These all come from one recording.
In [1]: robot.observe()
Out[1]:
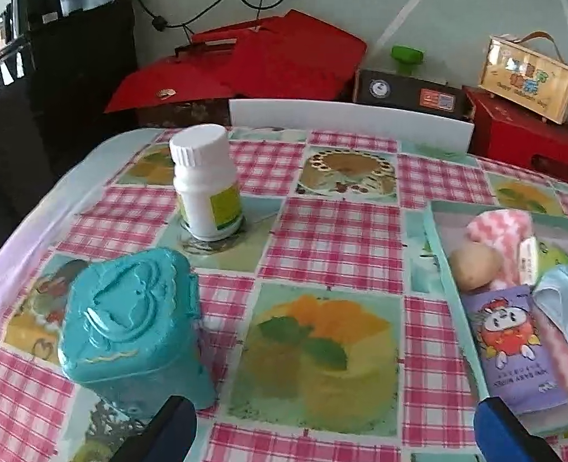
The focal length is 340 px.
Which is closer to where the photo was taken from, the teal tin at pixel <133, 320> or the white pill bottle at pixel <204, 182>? In the depth comparison of the teal tin at pixel <133, 320> and the white pill bottle at pixel <204, 182>, the closer one is the teal tin.
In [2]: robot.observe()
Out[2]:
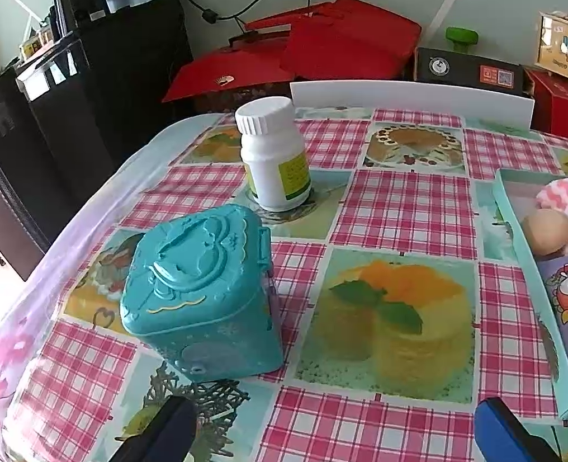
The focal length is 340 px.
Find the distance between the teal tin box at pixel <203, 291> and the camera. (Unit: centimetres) The picture puts the teal tin box at pixel <203, 291> at a depth of 16 centimetres.
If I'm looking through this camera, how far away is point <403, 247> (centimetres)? In camera coordinates, point <403, 247> has a depth of 27 centimetres.
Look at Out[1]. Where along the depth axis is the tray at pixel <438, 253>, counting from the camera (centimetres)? The depth of the tray at pixel <438, 253> is 27 centimetres.
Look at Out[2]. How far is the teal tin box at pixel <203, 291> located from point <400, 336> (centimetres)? Point <400, 336> lies at a distance from the teal tin box at pixel <203, 291> of about 13 centimetres.
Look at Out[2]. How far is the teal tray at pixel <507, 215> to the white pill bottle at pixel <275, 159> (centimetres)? The estimated distance from the white pill bottle at pixel <275, 159> to the teal tray at pixel <507, 215> is 20 centimetres.
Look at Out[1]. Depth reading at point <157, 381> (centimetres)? Point <157, 381> lies at roughly 16 centimetres from the camera.
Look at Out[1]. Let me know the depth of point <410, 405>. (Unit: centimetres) Point <410, 405> has a depth from the camera of 19 centimetres.
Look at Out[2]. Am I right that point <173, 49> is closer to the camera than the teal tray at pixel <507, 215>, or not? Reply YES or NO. NO
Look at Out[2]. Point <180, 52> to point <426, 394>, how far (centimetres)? Between point <180, 52> and point <426, 394>, the distance is 89 centimetres.
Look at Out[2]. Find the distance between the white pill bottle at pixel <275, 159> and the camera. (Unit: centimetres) Relative to the camera, the white pill bottle at pixel <275, 159> sits at a depth of 30 centimetres.
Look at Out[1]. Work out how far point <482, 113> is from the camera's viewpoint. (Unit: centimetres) The picture puts point <482, 113> at a depth of 55 centimetres.
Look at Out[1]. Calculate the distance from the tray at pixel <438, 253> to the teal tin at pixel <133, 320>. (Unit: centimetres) The direct distance between the tray at pixel <438, 253> and the teal tin at pixel <133, 320> works out to 23 centimetres.
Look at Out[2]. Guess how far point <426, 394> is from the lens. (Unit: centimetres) From the lens, point <426, 394> is about 17 centimetres away.
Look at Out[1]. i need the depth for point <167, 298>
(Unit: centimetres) The range from the camera to point <167, 298> is 17 centimetres.
